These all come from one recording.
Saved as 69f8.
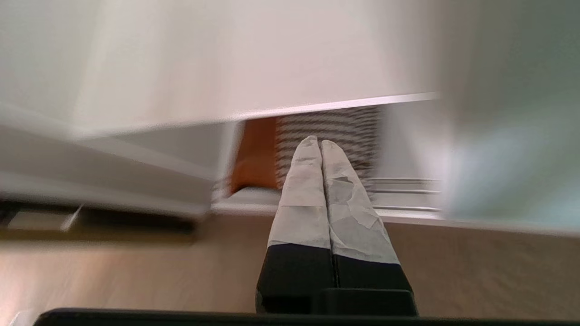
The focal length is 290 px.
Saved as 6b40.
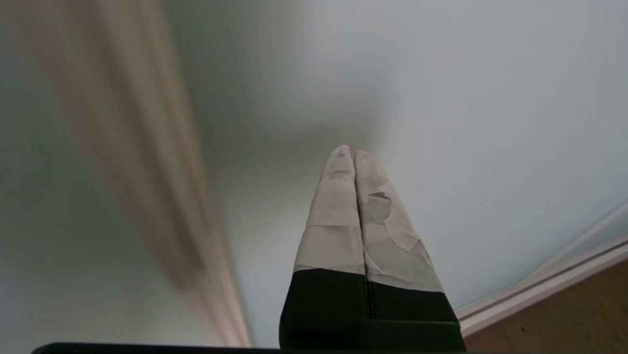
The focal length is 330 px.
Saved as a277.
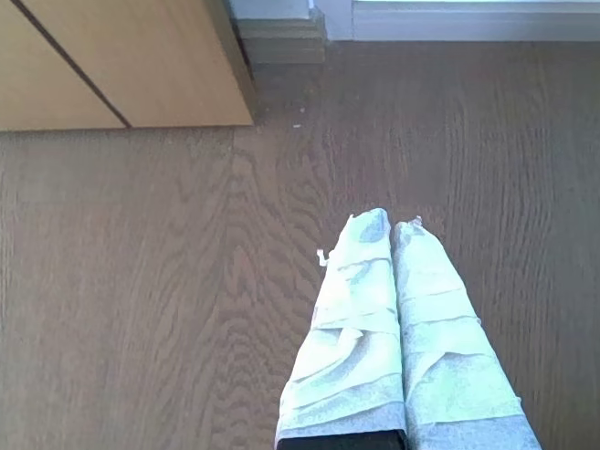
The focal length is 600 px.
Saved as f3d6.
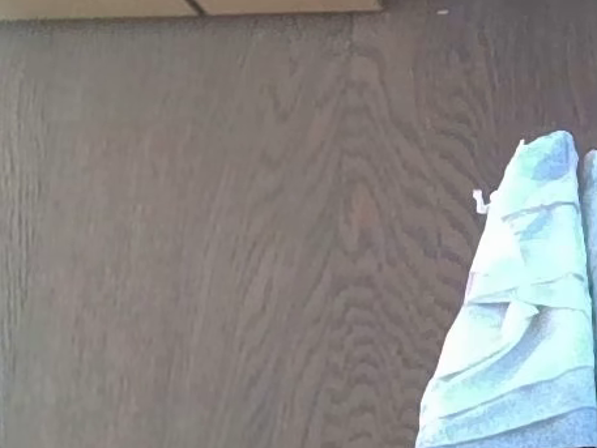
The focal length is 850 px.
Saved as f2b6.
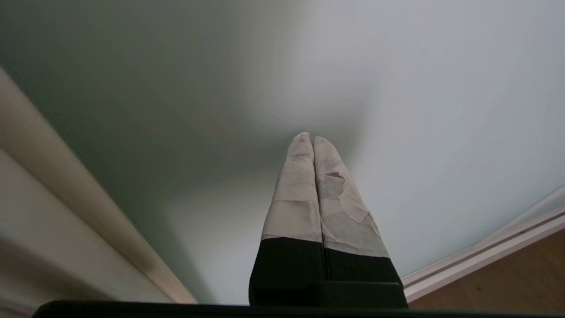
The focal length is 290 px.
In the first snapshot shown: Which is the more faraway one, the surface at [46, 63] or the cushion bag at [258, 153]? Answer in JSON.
{"result": "cushion bag at [258, 153]"}
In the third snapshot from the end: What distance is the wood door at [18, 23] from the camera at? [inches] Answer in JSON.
{"result_in": 21.3}
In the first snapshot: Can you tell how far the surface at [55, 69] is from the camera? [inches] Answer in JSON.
{"result_in": 22.1}
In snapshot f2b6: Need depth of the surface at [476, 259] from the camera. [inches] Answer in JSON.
{"result_in": 33.1}
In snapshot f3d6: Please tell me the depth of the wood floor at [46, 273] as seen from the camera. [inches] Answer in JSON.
{"result_in": 30.4}
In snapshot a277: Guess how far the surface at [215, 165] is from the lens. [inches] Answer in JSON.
{"result_in": 29.5}
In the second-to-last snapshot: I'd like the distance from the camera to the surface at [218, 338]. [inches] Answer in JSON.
{"result_in": 28.5}
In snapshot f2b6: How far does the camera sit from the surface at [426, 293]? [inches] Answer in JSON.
{"result_in": 30.9}
